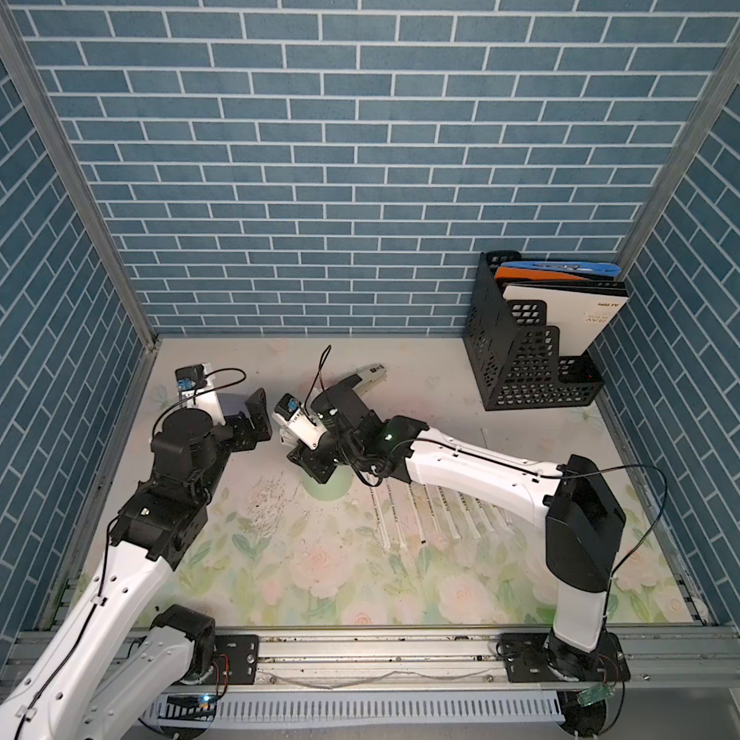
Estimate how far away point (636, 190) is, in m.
0.956
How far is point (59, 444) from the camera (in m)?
0.882
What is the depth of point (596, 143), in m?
0.887
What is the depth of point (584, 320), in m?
0.966
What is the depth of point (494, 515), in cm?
92.0
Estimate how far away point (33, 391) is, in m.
0.812
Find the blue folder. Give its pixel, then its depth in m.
(583, 269), 0.965 m
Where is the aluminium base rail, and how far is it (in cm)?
(702, 660), 77.2 cm
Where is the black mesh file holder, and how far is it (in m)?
(515, 360), 0.941 m
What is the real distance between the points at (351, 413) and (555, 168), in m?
0.695
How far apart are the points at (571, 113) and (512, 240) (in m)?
0.275
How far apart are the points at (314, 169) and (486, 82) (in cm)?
34.8
